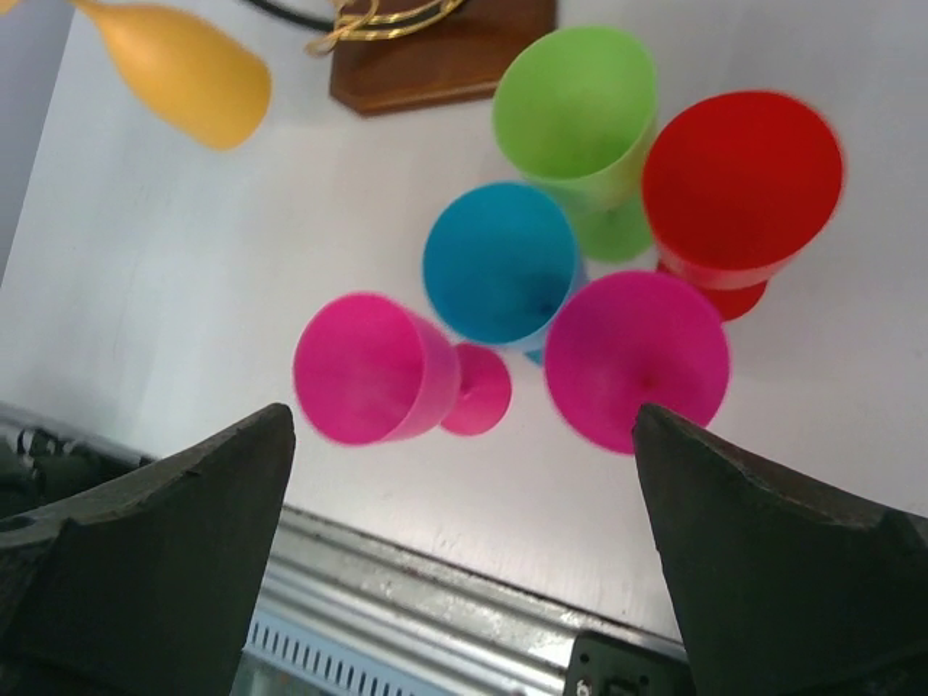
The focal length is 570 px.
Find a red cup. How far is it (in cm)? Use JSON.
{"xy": [743, 180], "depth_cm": 26.0}
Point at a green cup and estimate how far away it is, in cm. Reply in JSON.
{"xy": [574, 102], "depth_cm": 32.1}
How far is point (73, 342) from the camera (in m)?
0.629
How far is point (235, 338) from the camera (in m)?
0.547
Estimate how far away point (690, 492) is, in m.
0.111
